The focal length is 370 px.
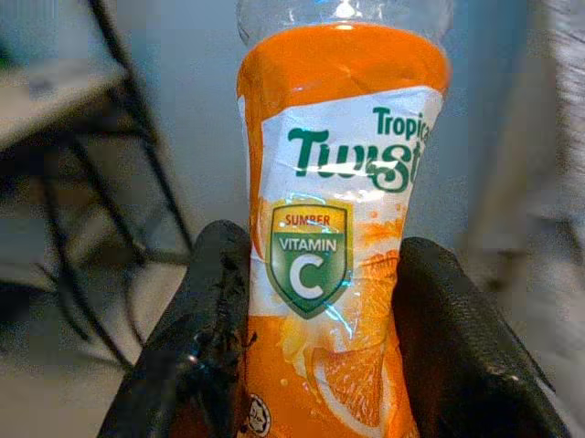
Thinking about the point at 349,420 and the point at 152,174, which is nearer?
the point at 349,420

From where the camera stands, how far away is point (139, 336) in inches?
35.05

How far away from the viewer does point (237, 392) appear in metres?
0.062

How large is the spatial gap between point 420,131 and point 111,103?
830 mm

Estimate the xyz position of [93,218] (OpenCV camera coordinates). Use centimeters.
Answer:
(-48.0, 0.9, 90.3)

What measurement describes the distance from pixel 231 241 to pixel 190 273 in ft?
0.042

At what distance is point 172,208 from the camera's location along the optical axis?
0.942 metres

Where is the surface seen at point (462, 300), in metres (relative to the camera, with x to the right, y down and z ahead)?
(0.030, 0.015, 0.067)

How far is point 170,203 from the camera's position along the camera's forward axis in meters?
0.926

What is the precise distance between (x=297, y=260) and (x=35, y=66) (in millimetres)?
1034

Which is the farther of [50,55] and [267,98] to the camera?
[50,55]

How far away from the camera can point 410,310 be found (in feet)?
0.250

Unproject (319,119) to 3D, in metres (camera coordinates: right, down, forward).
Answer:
(0.005, -0.017, 0.067)

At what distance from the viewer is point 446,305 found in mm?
67

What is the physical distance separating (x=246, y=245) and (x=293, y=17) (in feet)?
0.158

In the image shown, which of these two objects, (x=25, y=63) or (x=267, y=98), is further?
(x=25, y=63)

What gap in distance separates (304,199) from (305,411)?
38 millimetres

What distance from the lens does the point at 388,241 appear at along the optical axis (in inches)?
2.77

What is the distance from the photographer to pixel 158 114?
0.850 meters

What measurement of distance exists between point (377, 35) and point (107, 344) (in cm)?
87.7

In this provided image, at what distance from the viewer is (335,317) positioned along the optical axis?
6.8cm
